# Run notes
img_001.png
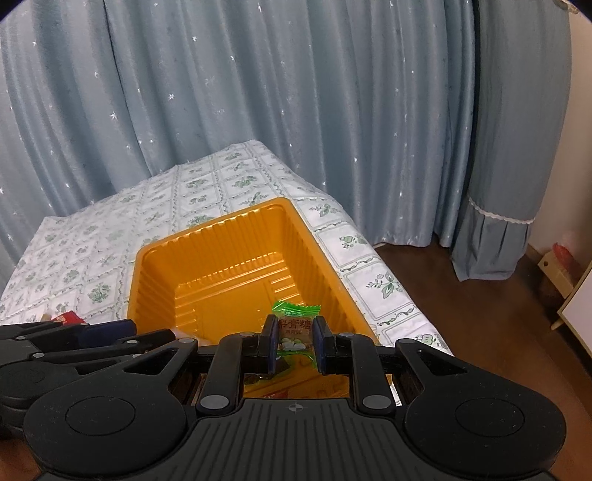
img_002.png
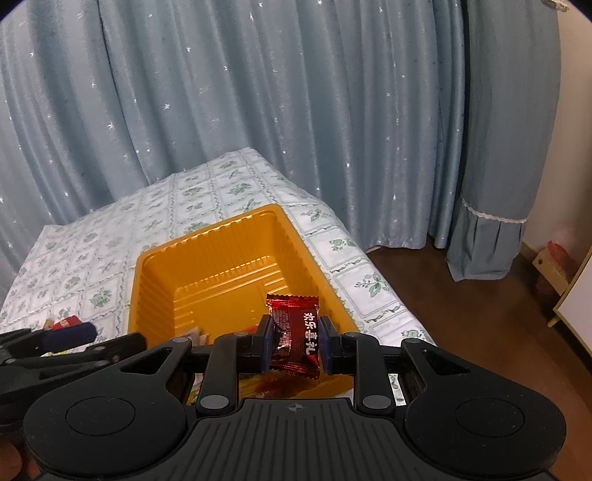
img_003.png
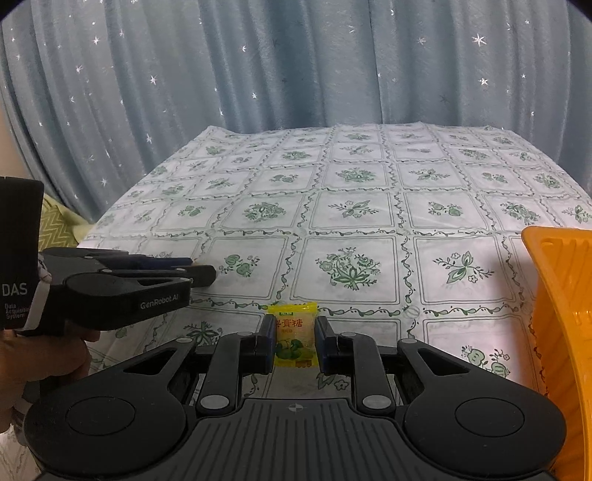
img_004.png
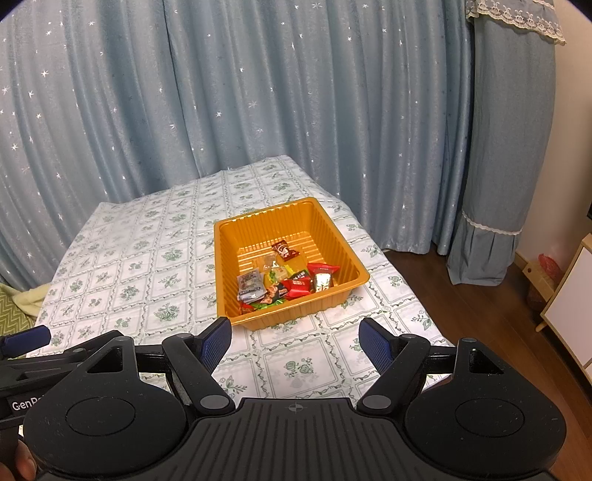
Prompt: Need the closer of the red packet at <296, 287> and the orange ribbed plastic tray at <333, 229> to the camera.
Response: The red packet

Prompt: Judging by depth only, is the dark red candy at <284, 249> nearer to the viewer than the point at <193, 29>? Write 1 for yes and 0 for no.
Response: 1

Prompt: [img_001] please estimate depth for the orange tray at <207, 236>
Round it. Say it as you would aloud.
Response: Thirty-five centimetres

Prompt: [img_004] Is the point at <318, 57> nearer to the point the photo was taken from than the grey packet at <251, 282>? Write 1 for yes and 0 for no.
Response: 0

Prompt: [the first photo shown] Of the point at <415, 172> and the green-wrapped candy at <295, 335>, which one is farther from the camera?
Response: The point at <415, 172>

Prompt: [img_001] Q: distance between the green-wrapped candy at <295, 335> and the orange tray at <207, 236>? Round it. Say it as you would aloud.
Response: Twenty-six centimetres

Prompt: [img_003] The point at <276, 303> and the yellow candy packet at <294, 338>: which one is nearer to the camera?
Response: The yellow candy packet at <294, 338>

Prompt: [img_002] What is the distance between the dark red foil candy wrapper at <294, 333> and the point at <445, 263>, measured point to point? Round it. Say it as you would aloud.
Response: One hundred forty-four centimetres

